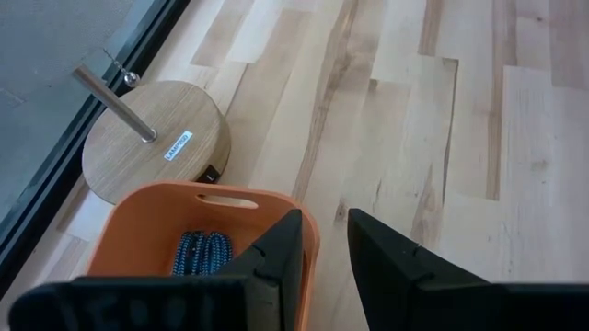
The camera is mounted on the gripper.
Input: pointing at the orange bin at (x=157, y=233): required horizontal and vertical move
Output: 4.9 inches to the left and 3.1 inches down.
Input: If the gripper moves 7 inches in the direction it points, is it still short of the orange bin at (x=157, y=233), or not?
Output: No.
